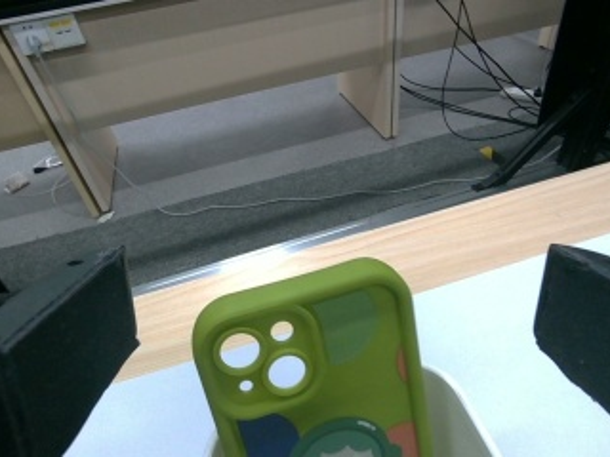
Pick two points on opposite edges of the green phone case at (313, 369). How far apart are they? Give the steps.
Real size ≈ 7.4 cm
Edges: (202, 386), (418, 353)
Size in the image = sqrt((418 - 202)^2 + (386 - 353)^2) = 219 px
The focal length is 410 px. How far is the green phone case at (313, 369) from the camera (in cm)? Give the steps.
Distance = focal length * real size / size in the image = 410 * 7.4 / 219 = 13.9 cm
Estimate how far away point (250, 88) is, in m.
1.478
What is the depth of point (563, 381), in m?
0.243
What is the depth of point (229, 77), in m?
1.425
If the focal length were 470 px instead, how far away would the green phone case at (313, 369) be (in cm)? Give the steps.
Distance = focal length * real size / size in the image = 470 * 7.4 / 219 = 15.9 cm
